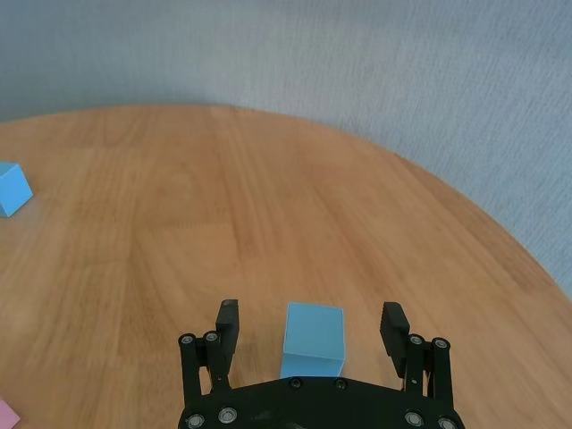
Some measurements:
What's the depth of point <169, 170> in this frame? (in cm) 33.6 cm
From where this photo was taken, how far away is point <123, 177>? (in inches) 12.7 in
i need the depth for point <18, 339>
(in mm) 193 mm
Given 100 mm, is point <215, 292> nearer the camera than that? no
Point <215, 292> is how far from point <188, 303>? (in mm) 19 mm
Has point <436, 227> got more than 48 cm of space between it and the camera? no
